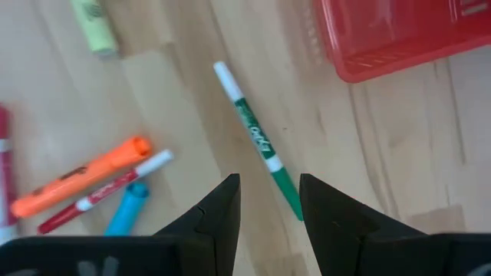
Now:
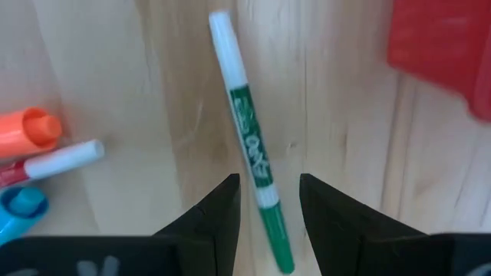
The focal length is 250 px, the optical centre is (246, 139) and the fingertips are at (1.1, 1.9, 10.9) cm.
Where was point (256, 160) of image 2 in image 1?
[260, 141]
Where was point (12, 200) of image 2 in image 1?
[132, 189]
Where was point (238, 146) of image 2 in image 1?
[246, 133]
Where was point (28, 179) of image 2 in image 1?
[138, 176]
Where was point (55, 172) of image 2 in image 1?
[150, 171]
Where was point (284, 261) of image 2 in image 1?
[297, 208]
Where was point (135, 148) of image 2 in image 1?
[189, 149]
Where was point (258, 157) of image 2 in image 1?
[261, 139]
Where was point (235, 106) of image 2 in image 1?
[239, 111]
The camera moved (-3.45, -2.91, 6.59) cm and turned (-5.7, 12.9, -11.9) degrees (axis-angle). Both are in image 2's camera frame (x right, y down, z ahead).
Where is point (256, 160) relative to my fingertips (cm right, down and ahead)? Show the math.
Match in image 1: (260, 141)
Lens distortion: small
Without the rotation = (260, 141) rotated by (5.7, -12.9, 11.9) degrees = (205, 113)
Disparity in x = 205 − 256 = -51 px
Pixels from centre = 205 − 246 = -41 px
Depth = (focal length × move right − pixels from centre × move ahead) / disparity = (250 × (-3.45) − (-41) × 6.59) / (-51) = (-862.5 − (-270.19)) / (-51) = -592.31 / (-51) = 11.6 cm
Right of the camera = (x − centre x) × depth / focal length = (256 − 246) × 11.6 / 250 = 0.5 cm
Down from the camera = (y − centre y) × depth / focal length = (160 − 139) × 11.6 / 250 = 1.0 cm
Offset = (right, down, depth) − fingertips = (0.5, 1.0, 11.6) − (1.1, 1.9, 10.9) = (-0.6, -0.9, 0.7) cm
Between the fingers? maybe
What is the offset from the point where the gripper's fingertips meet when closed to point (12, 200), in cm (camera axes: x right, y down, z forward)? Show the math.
Match in image 1: (132, 189)
Lens distortion: small
Without the rotation = (132, 189) rotated by (5.7, -12.9, 11.9) degrees = (50, 135)
Disparity in y = 135 − 200 = -65 px
Pixels from centre = 135 − 139 = -4 px
Depth = (focal length × move down − pixels from centre × move ahead) / disparity = (250 × (-2.91) − (-4) × 6.59) / (-65) = (-727.5 − (-26.36)) / (-65) = -701.14 / (-65) = 10.8 cm
Right of the camera = (x − centre x) × depth / focal length = (12 − 246) × 10.8 / 250 = -10.1 cm
Down from the camera = (y − centre y) × depth / focal length = (200 − 139) × 10.8 / 250 = 2.6 cm
Offset = (right, down, depth) − fingertips = (-10.1, 2.6, 10.8) − (1.1, 1.9, 10.9) = (-11.2, 0.7, -0.1) cm
Between the fingers? no
